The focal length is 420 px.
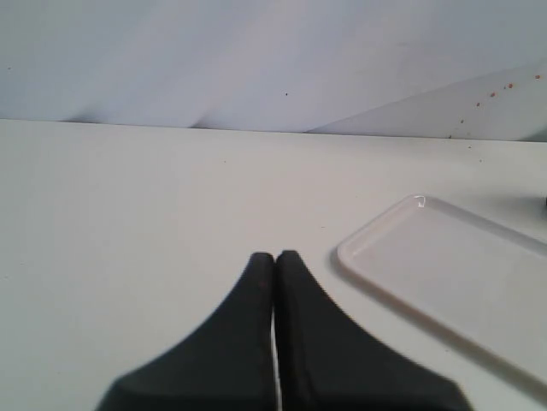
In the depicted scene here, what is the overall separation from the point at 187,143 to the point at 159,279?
33.1 cm

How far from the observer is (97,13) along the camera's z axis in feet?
2.167

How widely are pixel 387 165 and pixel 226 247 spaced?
30.2cm

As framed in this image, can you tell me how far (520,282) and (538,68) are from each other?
1.392ft

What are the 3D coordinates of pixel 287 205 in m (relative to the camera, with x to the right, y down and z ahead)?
(0.020, 0.024, 0.524)

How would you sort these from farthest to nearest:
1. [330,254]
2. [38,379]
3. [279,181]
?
1. [279,181]
2. [330,254]
3. [38,379]

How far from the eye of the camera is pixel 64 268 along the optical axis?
415 millimetres

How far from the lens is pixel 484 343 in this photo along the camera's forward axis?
1.134 feet

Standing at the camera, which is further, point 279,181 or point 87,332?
point 279,181

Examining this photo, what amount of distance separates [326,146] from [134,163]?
300 millimetres

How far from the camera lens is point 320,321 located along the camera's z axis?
8.0cm

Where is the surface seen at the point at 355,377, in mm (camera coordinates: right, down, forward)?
(12, 27, 61)

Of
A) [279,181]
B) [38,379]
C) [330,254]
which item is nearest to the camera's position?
[38,379]

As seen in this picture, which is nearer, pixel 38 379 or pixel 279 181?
pixel 38 379

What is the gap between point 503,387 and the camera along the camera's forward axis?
1.022 ft

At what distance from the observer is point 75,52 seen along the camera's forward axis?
2.293ft

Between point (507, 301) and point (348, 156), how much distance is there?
32.4cm

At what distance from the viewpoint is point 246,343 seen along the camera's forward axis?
7.1cm

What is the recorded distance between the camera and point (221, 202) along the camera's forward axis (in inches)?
20.84

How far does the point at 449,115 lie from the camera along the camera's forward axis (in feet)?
2.377

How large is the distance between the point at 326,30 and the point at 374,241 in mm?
360

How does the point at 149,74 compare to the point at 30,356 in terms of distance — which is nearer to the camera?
the point at 30,356

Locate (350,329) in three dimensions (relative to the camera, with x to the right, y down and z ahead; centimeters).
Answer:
(1.4, 2.6, 7.7)
